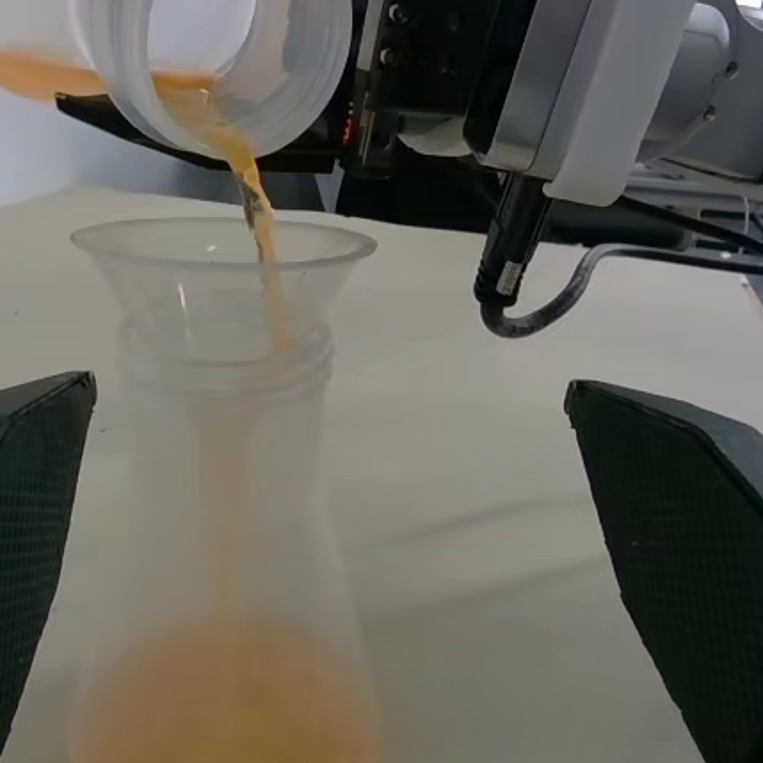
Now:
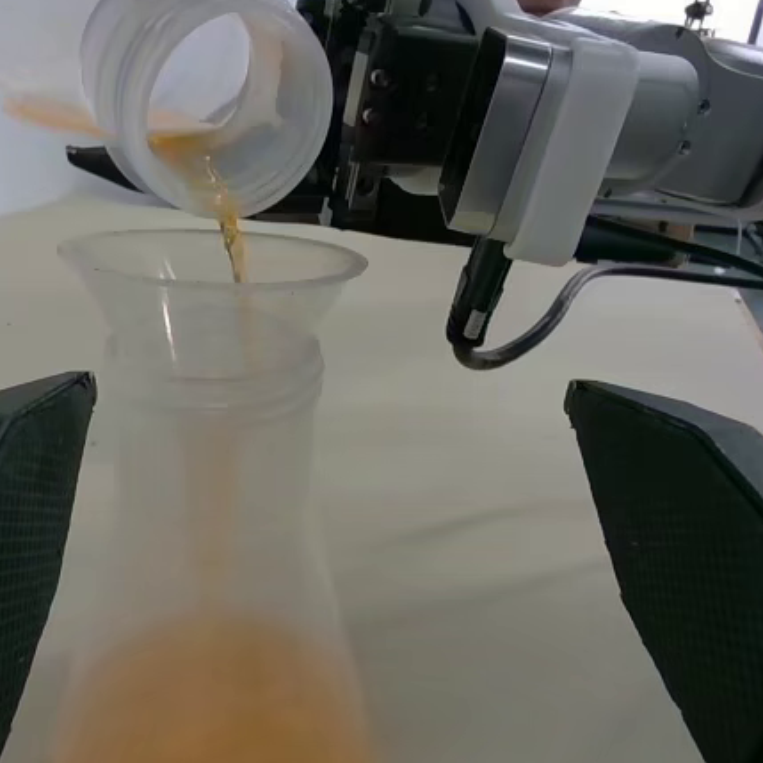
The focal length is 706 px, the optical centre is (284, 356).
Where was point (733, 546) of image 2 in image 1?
on the gripper
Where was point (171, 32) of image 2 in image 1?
moved
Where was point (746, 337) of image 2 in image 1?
[759, 322]
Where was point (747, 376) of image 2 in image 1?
[761, 361]
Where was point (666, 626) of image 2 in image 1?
on the gripper
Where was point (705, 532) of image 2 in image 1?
on the gripper
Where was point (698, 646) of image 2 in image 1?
on the gripper
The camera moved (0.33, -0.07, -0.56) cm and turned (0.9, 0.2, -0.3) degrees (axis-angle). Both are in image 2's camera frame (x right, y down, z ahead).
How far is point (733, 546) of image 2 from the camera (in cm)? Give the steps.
Same point in image 1: it moves with the camera, so can't triangulate
Estimated depth ≈ 6.7 cm
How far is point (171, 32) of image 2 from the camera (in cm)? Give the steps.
Same point in image 1: it moved, so can't triangulate
Estimated depth ≈ 15.3 cm
